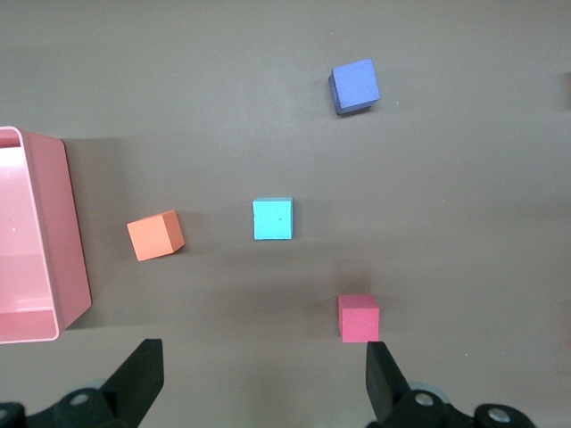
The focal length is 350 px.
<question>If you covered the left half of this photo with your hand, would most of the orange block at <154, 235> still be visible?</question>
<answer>no</answer>
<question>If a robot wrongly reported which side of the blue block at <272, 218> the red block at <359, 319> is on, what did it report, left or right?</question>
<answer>left</answer>
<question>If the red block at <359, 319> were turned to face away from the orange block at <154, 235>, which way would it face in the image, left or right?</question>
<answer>right</answer>
